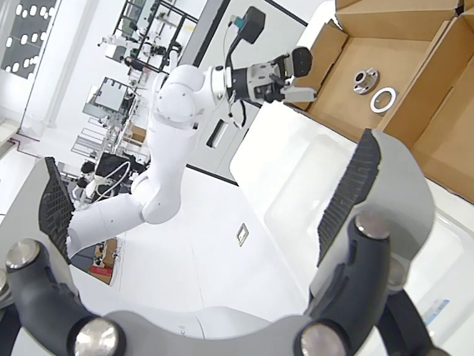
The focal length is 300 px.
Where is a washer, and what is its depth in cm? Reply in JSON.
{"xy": [387, 90], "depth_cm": 51.9}
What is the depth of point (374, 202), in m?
0.079
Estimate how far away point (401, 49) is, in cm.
53.9
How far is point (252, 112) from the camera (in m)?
1.274
